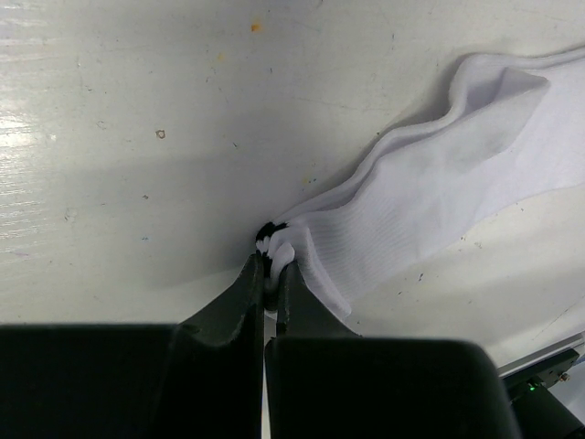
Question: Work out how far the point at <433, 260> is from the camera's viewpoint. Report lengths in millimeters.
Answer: It's about 213 mm away.

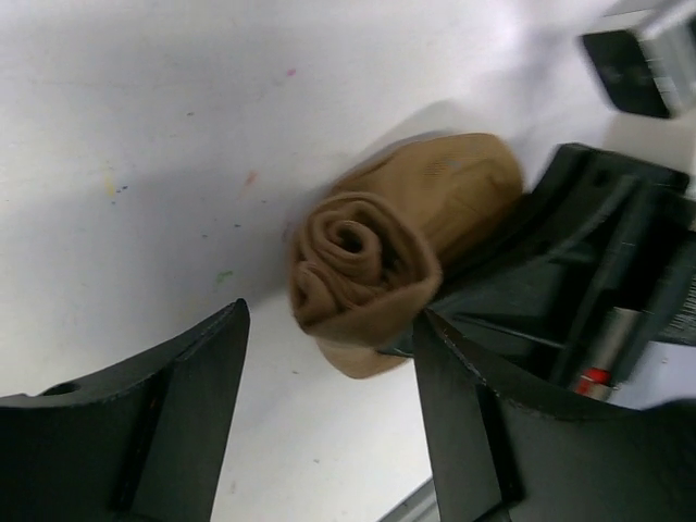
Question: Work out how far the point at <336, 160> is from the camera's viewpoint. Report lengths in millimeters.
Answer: It's about 180 mm away.

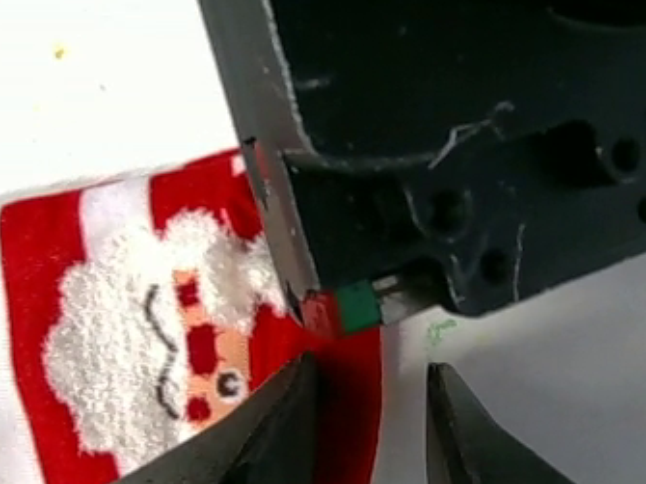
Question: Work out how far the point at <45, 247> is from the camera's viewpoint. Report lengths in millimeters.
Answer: It's about 170 mm away.

